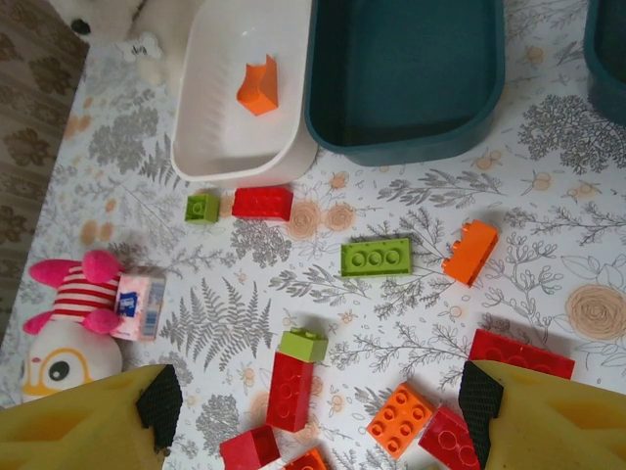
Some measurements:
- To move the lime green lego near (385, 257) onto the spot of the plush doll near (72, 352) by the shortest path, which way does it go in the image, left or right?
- left
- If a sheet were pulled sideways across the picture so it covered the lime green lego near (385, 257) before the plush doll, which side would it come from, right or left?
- right
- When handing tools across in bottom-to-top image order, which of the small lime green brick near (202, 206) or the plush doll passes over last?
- the small lime green brick
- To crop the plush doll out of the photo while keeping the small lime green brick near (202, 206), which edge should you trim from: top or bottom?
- bottom
